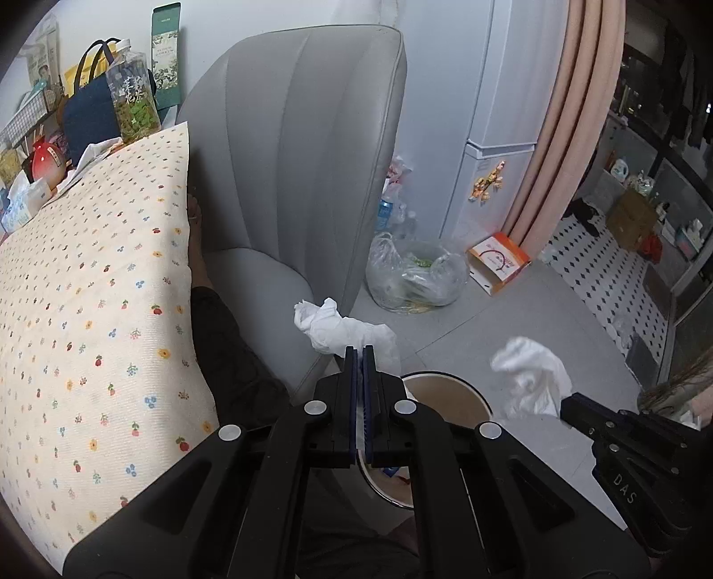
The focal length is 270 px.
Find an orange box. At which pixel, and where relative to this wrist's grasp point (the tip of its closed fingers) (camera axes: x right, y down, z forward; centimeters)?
[499,263], offset (60.8, -12.5, 91.5)

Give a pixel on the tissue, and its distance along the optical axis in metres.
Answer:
[343, 328], 0.145 metres

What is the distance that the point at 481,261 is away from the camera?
3.453 feet

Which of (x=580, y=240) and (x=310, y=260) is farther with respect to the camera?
(x=580, y=240)

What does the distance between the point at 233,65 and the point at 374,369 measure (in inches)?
22.15

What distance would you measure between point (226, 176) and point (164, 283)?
1.308 ft

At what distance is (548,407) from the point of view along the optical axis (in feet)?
0.462

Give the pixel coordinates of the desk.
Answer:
(89, 290)

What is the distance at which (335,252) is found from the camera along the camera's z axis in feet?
1.173

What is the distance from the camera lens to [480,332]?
3.151ft

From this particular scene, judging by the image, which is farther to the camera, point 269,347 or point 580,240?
point 580,240

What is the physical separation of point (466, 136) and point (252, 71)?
0.619 meters

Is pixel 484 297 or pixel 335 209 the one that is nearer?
pixel 335 209

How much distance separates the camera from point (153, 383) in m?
0.111

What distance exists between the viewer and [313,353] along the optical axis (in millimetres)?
440

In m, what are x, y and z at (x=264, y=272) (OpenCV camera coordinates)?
(-0.188, -0.026, 0.538)

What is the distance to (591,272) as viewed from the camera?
1.218 meters

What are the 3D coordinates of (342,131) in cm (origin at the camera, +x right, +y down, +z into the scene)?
(-1.6, -18.3, 29.0)

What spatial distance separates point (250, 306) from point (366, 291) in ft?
2.040

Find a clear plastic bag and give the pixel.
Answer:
(417, 276)

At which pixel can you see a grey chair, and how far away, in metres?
(303, 147), 0.371 metres

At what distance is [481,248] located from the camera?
1.094 m
